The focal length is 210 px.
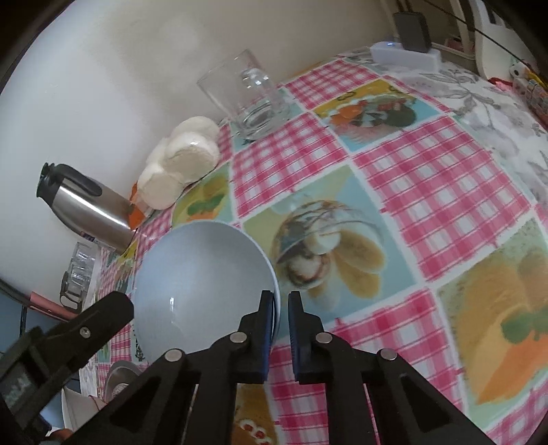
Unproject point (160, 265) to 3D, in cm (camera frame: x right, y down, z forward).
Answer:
(-9.2, 1.9, 14.6)

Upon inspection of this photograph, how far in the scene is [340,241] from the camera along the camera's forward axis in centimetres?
14.8

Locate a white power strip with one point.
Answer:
(407, 55)

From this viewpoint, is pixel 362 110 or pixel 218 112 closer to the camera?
pixel 362 110

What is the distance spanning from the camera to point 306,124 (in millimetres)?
226

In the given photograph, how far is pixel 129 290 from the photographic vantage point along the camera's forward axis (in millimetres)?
296

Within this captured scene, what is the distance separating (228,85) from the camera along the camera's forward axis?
0.20 metres

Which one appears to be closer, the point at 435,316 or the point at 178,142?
the point at 435,316

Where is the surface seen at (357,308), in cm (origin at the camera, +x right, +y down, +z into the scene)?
(5.1, 4.3, 12.3)

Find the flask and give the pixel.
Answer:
(85, 205)

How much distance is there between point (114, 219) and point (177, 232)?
33.5 centimetres

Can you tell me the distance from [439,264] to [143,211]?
1.398 ft

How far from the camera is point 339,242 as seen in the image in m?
0.15

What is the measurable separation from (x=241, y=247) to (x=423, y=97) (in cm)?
25.4

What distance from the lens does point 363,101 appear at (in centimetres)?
19.4

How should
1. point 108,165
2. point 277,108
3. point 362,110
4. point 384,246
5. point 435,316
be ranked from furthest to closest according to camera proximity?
point 108,165
point 277,108
point 362,110
point 384,246
point 435,316

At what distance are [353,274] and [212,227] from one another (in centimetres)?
10.4

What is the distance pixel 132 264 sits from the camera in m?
0.33

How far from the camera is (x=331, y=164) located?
180mm
